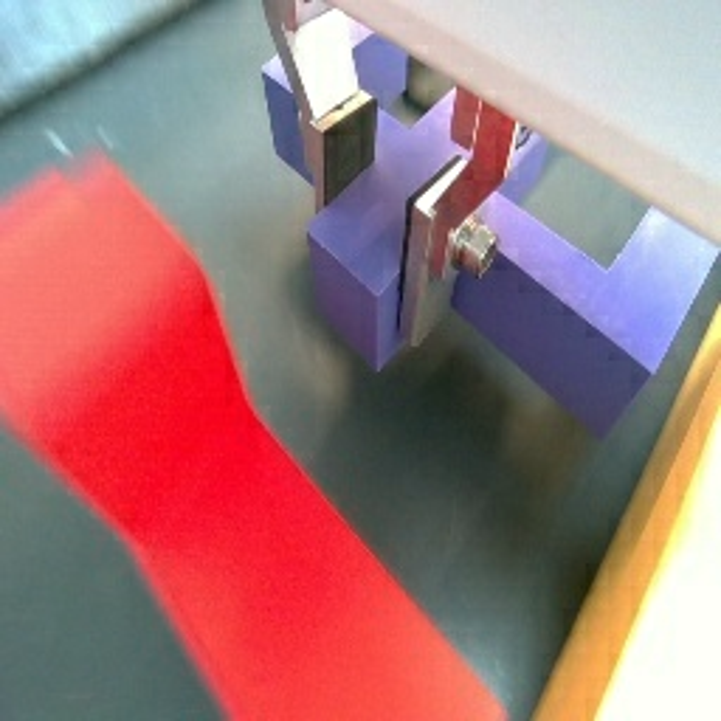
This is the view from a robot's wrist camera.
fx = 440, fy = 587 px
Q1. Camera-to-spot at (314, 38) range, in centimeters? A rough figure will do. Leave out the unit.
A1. 13

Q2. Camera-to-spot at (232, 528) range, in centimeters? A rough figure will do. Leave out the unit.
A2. 8

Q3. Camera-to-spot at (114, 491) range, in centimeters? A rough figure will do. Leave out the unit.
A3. 7

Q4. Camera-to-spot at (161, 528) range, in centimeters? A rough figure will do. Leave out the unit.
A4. 9

